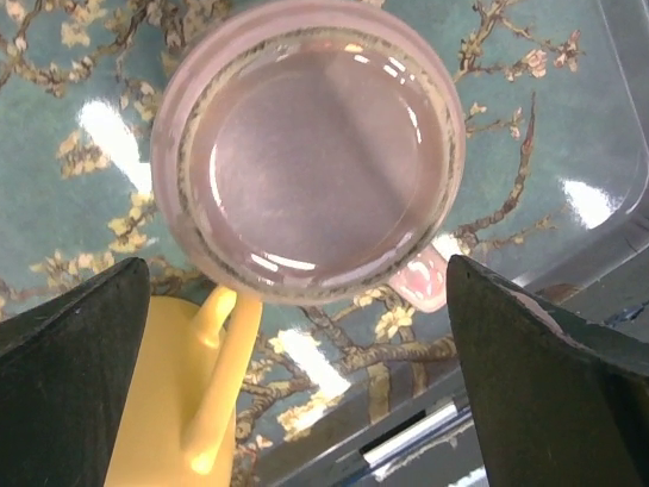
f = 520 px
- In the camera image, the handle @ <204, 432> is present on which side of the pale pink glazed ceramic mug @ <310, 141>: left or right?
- left
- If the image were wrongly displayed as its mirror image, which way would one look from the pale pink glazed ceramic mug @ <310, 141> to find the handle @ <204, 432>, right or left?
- right
